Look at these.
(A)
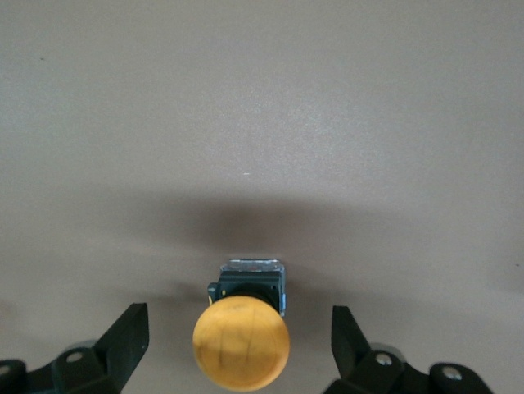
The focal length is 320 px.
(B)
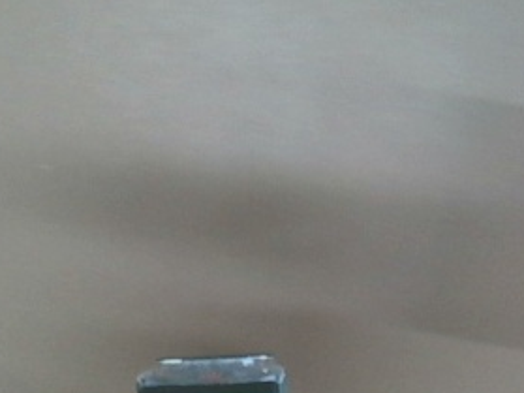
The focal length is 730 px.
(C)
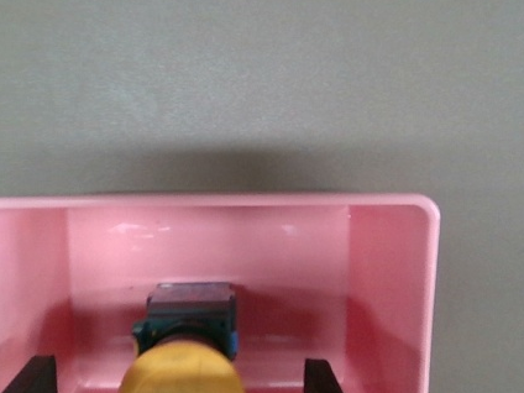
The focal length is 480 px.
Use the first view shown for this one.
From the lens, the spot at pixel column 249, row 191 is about 19.8 centimeters away.
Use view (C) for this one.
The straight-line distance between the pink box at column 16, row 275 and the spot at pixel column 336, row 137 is 14.3 centimeters.
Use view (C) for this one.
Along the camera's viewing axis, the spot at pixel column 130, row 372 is 14.0 centimeters out.
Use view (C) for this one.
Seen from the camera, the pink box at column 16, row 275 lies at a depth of 15.9 centimeters.
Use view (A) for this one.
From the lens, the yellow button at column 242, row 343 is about 12.4 centimeters away.
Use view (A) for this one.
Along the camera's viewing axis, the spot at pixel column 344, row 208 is 19.7 centimeters out.
